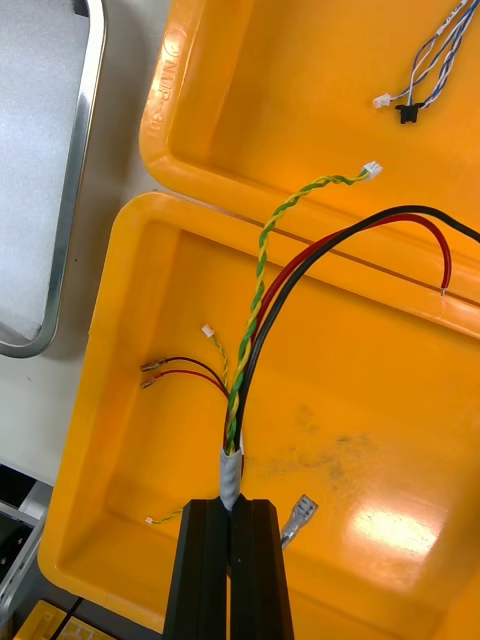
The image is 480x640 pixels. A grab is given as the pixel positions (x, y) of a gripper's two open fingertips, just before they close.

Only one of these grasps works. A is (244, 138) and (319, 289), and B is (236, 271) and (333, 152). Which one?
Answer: B

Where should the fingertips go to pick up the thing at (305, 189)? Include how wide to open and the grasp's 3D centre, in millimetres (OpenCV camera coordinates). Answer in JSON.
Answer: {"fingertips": [[254, 283], [308, 141]], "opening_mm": 69, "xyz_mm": [23, -49, 187]}

